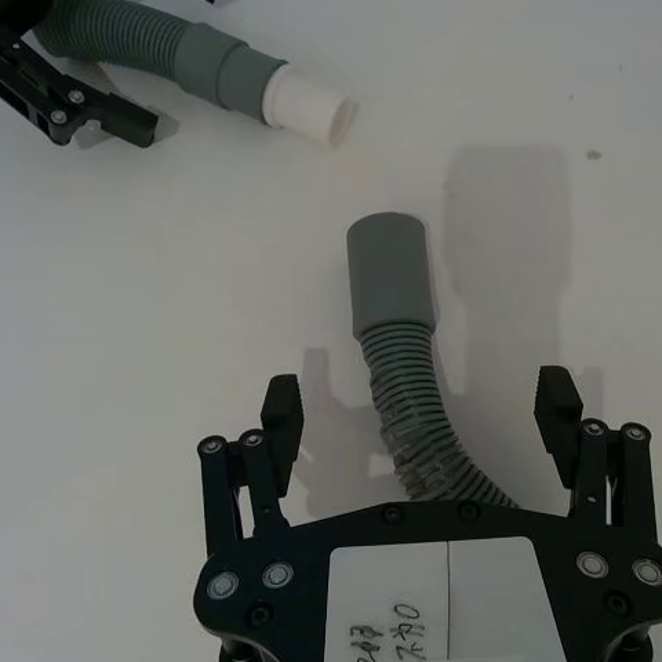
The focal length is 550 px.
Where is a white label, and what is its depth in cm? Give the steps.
Pixel: (446, 602)
Endpoints: (328, 599), (548, 599)
Apparent size = 548 − 328 = 220 px
Actual size ≈ 4.0 cm
Depth = focal length × actual size / apparent size = 550 × 4.0 / 220 = 10.0 cm
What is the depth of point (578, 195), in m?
0.216
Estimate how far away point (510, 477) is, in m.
0.189
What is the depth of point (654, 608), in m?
0.096
